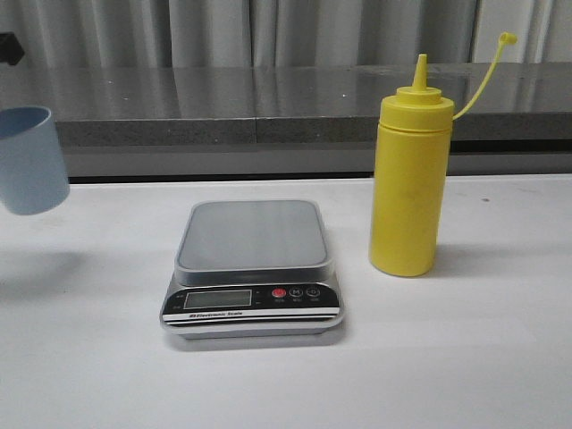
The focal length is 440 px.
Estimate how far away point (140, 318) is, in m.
0.37
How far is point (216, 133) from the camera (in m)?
0.63
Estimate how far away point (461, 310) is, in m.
0.38
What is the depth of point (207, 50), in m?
1.24
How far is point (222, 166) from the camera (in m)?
0.67
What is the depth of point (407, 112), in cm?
36.7
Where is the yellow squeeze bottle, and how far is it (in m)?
(411, 168), 0.381 m
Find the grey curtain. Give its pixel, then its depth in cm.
(190, 33), 117.9 cm
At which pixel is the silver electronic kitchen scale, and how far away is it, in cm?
(254, 281), 37.8 cm
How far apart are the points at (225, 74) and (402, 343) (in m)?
1.03
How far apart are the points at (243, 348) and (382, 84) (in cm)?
112.5
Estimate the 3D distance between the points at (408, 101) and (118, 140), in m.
0.43
